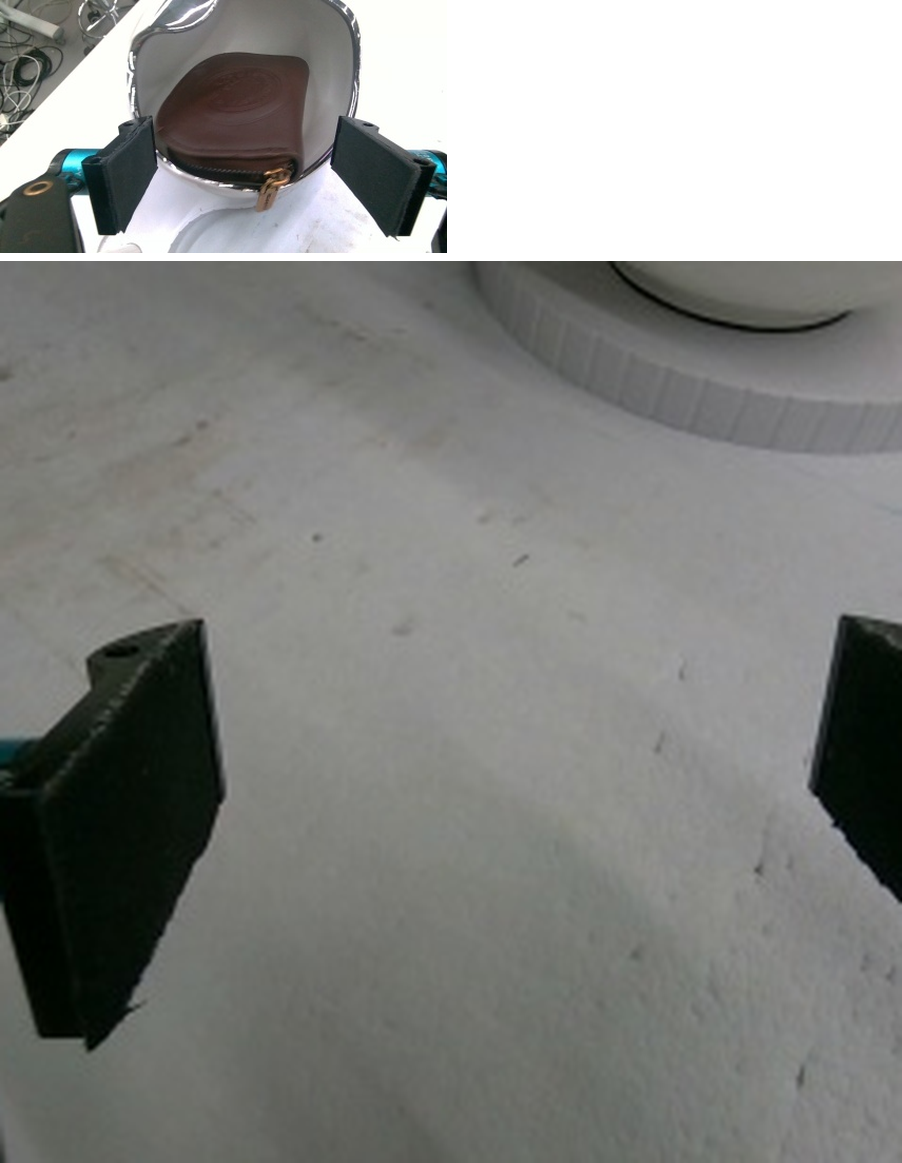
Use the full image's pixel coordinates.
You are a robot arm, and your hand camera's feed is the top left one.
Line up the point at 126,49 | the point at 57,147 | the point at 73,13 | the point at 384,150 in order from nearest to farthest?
the point at 384,150
the point at 57,147
the point at 126,49
the point at 73,13

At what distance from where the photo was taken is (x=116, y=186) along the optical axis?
7.1 cm

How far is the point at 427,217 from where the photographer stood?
16.2 centimetres

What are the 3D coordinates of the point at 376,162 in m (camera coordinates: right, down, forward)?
(0.052, 0.012, 0.078)

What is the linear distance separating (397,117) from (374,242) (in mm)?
102

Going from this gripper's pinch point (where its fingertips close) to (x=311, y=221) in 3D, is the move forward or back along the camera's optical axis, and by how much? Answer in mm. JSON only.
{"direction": "forward", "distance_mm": 58}

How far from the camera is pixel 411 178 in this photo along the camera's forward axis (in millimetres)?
65

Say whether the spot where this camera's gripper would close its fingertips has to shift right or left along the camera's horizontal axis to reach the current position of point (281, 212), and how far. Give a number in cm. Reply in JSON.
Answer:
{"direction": "right", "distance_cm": 3.6}

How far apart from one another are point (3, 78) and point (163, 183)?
146.3cm

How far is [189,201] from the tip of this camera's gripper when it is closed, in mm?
88

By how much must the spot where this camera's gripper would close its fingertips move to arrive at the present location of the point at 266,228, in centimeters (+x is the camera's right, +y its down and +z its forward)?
(2.3, 7.0, 6.1)

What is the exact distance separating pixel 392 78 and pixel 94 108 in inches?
11.46

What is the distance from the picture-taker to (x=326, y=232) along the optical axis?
16.8 centimetres

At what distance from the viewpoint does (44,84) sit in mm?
1106

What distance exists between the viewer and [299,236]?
17.0 centimetres

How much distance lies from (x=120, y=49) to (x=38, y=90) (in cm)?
114.1

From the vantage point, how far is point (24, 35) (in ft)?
4.053

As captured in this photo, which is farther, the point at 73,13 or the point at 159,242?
the point at 73,13

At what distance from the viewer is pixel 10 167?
235mm

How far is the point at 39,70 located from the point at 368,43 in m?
1.400

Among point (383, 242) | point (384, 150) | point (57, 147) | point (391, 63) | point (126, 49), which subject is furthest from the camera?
point (126, 49)

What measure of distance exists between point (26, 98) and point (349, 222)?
140.0 centimetres

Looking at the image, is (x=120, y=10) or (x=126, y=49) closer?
(x=126, y=49)

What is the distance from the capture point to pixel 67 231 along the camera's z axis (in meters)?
0.048

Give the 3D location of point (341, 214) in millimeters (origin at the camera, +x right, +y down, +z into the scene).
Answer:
(89, 66, 171)

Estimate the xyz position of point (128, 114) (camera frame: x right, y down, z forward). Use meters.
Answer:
(-0.099, -0.013, 0.236)

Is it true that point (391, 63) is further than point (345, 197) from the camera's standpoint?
Yes
